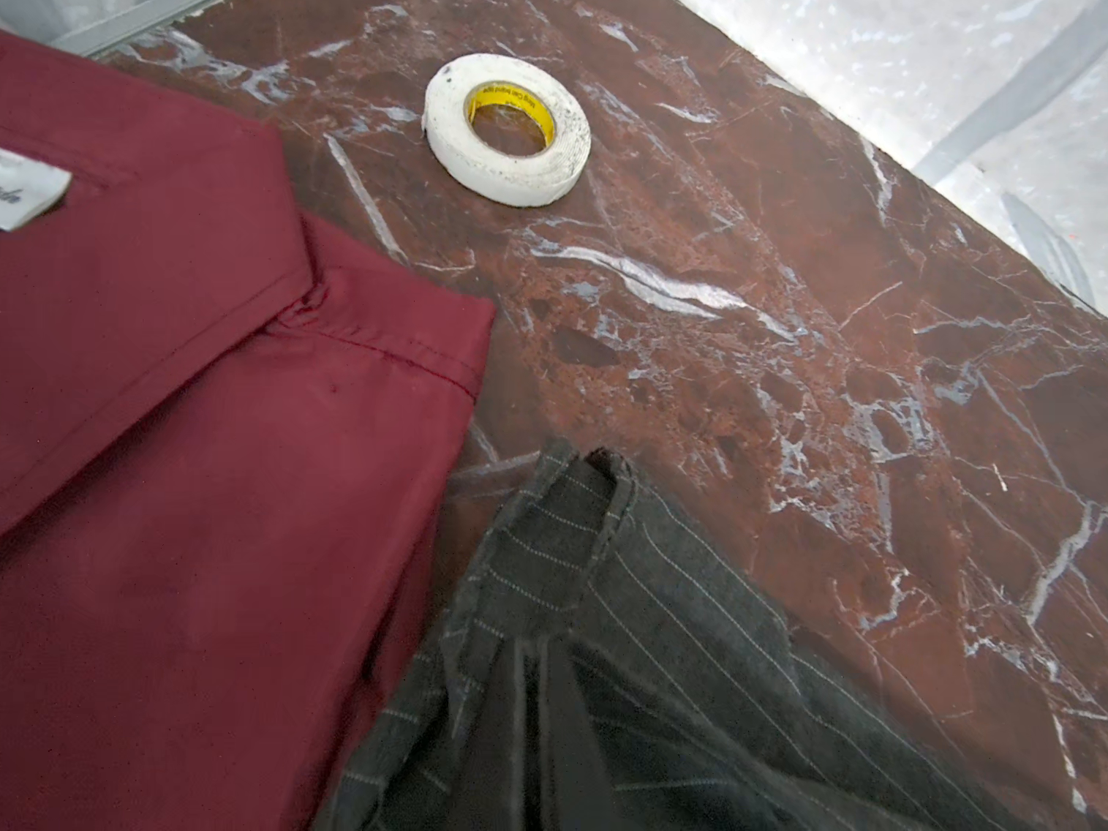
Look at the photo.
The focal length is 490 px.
in the frame, does the white tape roll located at column 483, row 79 sit left or right of the maroon shirt located at column 156, row 393?
Right.

Is the white tape roll located at column 483, row 79 narrow enough for the fingers, given they open to 1 inch? True or false?
False.

If a person carried the white tape roll located at column 483, row 79 to the maroon shirt located at column 156, row 393, would they be moving it farther from the camera or closer to the camera?
Closer.

Compared to the maroon shirt located at column 156, row 393, is the white tape roll located at column 483, row 79 down or up on screen?
Up.

